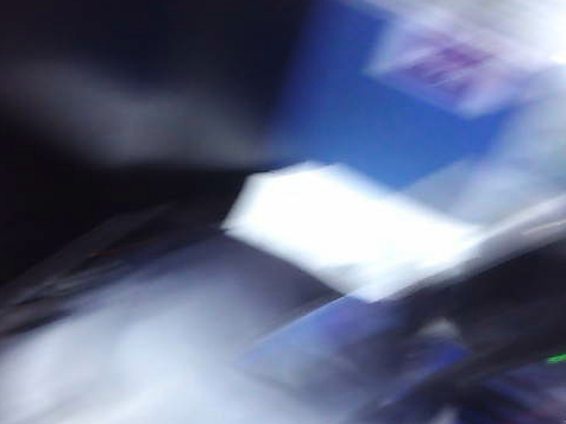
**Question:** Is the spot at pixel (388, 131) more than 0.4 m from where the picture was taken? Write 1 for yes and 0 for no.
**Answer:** 1

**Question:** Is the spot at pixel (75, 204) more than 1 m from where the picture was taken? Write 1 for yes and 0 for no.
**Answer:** 0

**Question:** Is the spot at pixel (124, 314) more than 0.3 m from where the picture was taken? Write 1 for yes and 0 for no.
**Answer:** 1

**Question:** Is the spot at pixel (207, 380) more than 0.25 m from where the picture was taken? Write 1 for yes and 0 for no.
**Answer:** 1

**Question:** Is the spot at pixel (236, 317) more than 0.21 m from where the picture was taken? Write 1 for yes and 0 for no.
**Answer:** 1

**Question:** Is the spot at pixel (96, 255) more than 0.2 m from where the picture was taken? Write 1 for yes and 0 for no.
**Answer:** 1

